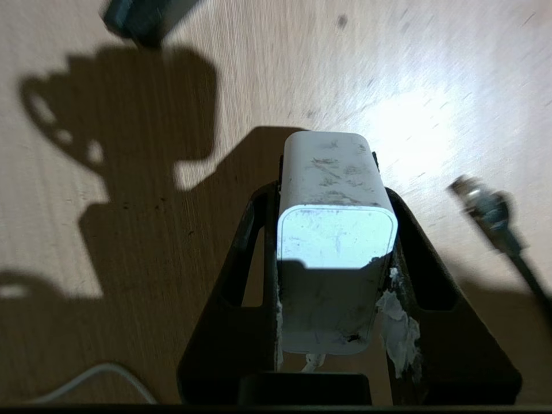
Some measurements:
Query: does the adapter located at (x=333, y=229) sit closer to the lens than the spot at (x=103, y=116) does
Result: yep
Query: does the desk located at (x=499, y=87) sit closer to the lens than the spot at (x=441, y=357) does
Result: nope
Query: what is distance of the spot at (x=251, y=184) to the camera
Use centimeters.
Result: 17.2
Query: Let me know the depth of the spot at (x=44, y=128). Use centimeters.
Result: 16.9
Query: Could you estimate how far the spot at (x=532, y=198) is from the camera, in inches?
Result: 6.7
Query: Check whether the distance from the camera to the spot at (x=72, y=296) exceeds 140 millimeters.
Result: yep
